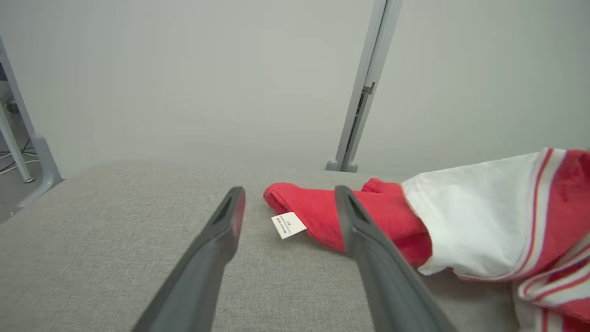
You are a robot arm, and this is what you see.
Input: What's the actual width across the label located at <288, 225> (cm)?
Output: Close to 2.8 cm.
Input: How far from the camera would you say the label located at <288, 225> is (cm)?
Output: About 24.2 cm.
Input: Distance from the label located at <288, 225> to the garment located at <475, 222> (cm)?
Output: I'd say 17.2 cm.
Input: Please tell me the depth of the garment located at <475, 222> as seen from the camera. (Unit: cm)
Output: That's 19.4 cm.
